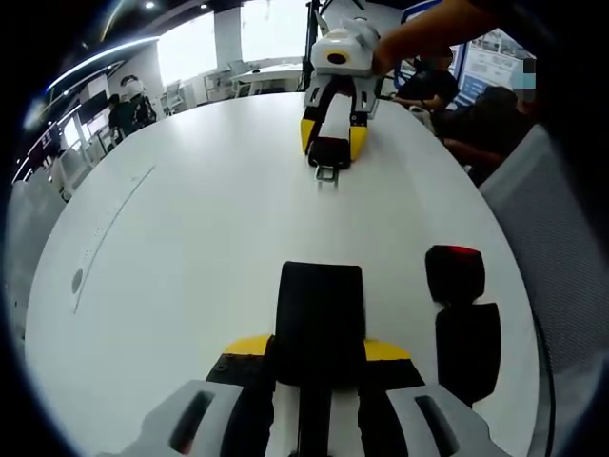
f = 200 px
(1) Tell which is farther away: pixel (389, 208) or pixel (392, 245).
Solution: Pixel (389, 208)
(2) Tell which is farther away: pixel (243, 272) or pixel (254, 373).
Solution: Pixel (243, 272)
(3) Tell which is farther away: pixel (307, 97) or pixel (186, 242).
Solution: Pixel (307, 97)
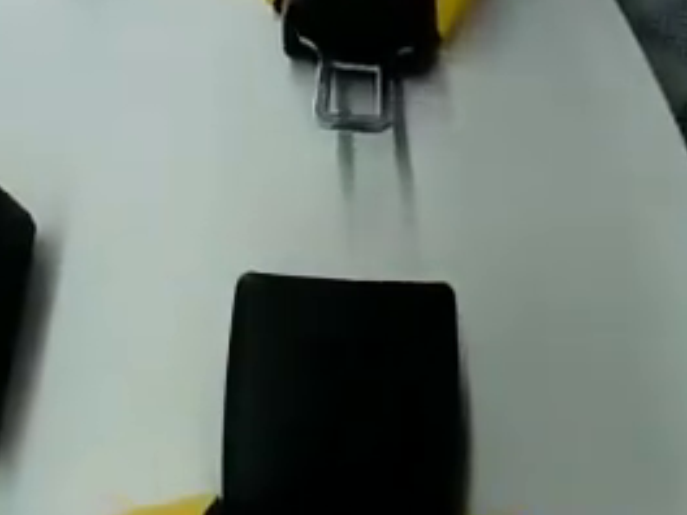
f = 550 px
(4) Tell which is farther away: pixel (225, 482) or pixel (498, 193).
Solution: Pixel (498, 193)
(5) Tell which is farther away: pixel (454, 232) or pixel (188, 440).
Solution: Pixel (454, 232)
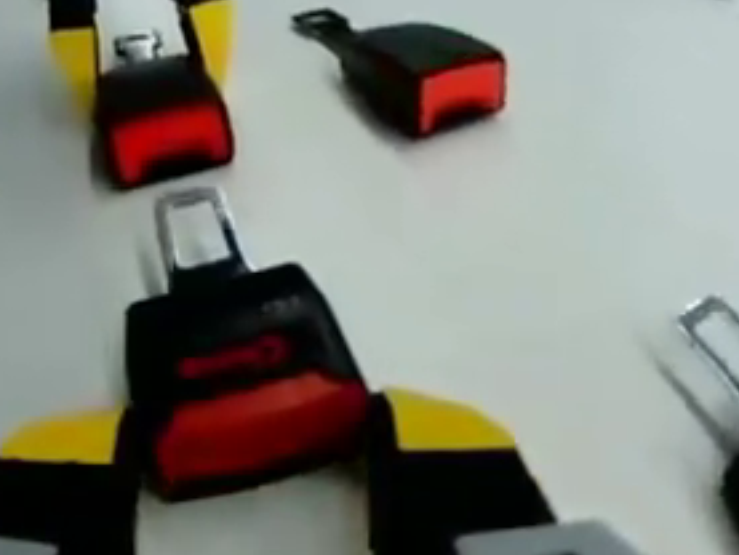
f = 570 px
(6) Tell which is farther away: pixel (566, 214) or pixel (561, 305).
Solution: Pixel (566, 214)
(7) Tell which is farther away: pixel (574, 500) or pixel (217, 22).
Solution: Pixel (217, 22)
